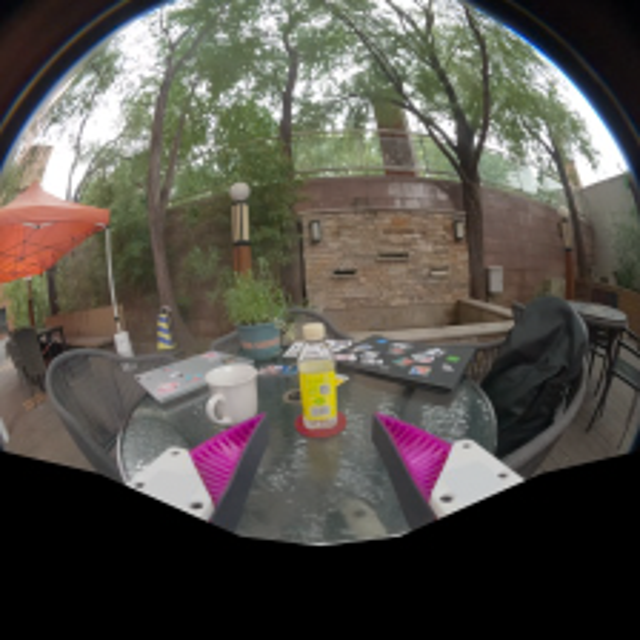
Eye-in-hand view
How much further from the lens than the bottle located at <321, 384> is the brick wall located at <387, 252> (metres)? -> 2.77 metres
How much further from the lens than the white cup located at <232, 392> is the surface at <507, 258> (metres)? -> 2.66 metres
How much further from the lens than the surface at <361, 378> is the surface at <395, 298> (metres)? -> 2.67 metres
How much further from the lens than the surface at <181, 395> is the surface at <487, 215> (metres)? -> 2.42 metres
does the surface at <415, 290> sit further than 2 metres away from the lens
Yes or no? -> yes
Is the surface at <487, 238> less than 6 metres from the camera? Yes or no? -> yes
